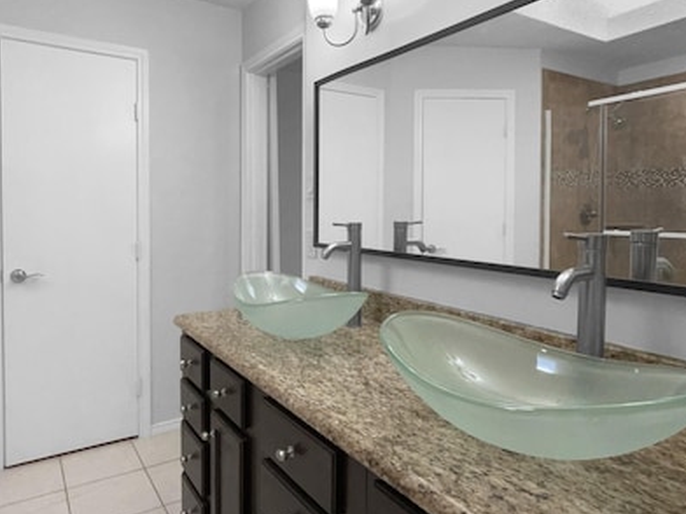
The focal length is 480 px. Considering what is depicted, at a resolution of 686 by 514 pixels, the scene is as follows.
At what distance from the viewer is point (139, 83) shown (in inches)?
100

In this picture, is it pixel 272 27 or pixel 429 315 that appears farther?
pixel 272 27

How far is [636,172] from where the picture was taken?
3.41 ft

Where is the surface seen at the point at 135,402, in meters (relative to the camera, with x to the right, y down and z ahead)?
(-1.19, 0.84, 2.61)

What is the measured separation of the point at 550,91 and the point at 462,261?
0.50m

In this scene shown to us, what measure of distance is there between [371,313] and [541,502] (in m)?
1.11

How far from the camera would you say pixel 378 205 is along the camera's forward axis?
1.75 m

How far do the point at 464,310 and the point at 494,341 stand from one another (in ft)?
1.16

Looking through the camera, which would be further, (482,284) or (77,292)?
(77,292)

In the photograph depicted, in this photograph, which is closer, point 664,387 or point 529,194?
point 664,387

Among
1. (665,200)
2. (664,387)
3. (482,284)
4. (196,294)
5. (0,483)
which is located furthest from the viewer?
(196,294)

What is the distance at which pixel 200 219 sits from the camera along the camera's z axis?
2.79 meters

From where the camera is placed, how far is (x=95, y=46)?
95.1 inches

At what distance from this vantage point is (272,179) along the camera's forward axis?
9.70 feet

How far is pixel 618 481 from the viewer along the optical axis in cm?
72

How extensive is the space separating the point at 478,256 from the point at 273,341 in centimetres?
65

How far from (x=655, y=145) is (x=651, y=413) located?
0.63 m

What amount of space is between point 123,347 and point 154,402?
15.5 inches

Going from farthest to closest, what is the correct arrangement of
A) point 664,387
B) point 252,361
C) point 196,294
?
point 196,294, point 252,361, point 664,387

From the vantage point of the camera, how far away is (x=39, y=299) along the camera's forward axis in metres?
2.31

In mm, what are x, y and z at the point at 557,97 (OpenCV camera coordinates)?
(511, -385, 1213)

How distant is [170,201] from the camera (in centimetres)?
268

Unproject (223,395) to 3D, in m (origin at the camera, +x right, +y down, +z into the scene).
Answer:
(-0.35, 0.40, 1.34)
